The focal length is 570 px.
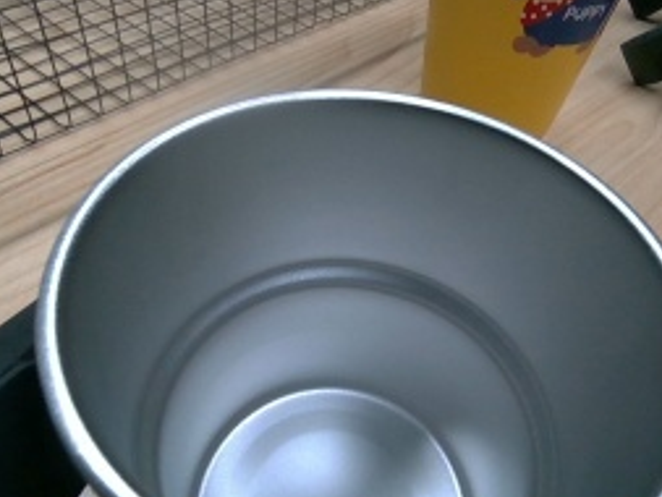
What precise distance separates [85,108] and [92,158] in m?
0.033

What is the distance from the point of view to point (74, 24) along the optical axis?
0.274 meters

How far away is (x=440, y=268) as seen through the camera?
0.096m

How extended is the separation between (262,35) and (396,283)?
22.0cm

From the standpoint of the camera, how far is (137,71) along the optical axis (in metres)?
0.252

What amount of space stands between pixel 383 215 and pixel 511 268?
0.022 m

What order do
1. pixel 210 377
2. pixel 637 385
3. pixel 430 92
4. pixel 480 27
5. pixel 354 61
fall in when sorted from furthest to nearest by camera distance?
pixel 354 61 → pixel 430 92 → pixel 480 27 → pixel 210 377 → pixel 637 385

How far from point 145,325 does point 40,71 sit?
0.208 m

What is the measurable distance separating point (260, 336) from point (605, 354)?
56mm

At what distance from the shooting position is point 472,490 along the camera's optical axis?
0.099 meters

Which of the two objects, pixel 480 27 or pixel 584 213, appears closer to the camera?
pixel 584 213

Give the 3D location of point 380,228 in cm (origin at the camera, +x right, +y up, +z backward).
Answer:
(0.8, 0.3, -9.5)

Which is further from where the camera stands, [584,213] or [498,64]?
[498,64]

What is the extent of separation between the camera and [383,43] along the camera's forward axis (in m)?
0.290

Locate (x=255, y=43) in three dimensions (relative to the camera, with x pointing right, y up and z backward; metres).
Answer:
(-0.036, 0.099, -0.277)

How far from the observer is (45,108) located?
0.228m

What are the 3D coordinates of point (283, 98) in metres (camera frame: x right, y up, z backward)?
(-0.007, 0.022, -0.083)

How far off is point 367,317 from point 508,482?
0.036 meters

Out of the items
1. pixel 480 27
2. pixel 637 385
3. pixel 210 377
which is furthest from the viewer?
pixel 480 27

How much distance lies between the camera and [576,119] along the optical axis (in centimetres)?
25.6

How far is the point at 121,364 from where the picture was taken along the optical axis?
73mm

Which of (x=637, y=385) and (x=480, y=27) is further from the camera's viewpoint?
(x=480, y=27)

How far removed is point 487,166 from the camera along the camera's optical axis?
3.38 inches
